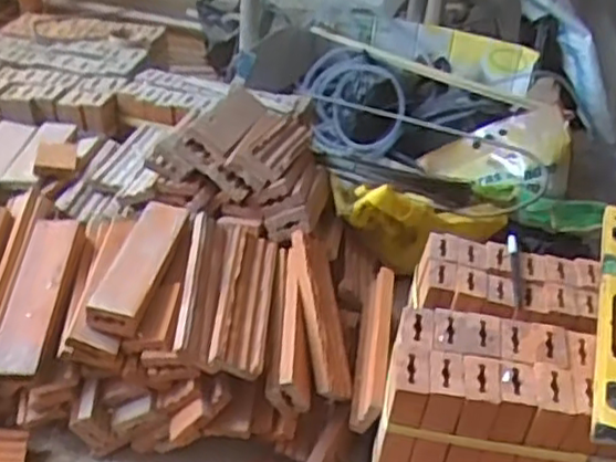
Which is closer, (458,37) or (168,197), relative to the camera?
(168,197)

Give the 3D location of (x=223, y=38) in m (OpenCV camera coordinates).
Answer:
(-0.203, -0.466, 1.791)

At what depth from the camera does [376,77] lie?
1.49 meters

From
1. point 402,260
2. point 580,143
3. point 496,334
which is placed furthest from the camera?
point 580,143

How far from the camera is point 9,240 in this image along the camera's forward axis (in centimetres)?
102.3

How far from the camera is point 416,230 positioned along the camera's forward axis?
1159 mm

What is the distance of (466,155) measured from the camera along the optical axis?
1.42 metres

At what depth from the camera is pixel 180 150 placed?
41.58 inches

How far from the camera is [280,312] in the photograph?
0.99 m

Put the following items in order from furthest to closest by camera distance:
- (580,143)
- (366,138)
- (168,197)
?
1. (580,143)
2. (366,138)
3. (168,197)

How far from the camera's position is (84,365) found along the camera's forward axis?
0.90 m

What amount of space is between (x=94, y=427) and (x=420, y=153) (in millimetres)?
833

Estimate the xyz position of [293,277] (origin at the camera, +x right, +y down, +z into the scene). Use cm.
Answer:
(-2.0, 6.4, 100.8)

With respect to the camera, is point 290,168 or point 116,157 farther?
point 116,157

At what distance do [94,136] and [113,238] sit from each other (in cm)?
35.5

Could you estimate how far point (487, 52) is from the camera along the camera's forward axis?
1.59m

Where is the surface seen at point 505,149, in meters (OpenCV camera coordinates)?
(0.371, -0.152, 1.396)

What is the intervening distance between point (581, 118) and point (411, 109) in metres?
0.49

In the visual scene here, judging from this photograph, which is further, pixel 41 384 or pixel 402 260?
pixel 402 260

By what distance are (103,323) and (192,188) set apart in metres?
0.27

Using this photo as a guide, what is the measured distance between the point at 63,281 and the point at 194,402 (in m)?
0.24

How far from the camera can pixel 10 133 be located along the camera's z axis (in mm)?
1267

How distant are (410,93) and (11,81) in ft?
2.51
